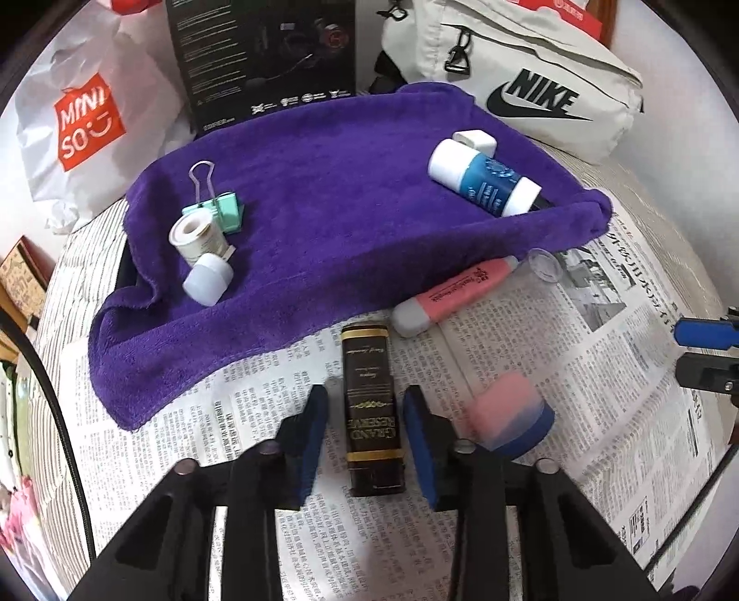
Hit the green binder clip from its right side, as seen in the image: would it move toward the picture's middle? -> no
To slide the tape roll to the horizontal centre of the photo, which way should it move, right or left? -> right
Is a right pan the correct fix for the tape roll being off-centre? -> no
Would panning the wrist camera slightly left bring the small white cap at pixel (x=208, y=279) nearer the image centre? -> yes
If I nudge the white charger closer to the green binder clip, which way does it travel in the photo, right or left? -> left
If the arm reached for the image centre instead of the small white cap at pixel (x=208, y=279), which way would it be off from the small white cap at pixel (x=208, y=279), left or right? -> right
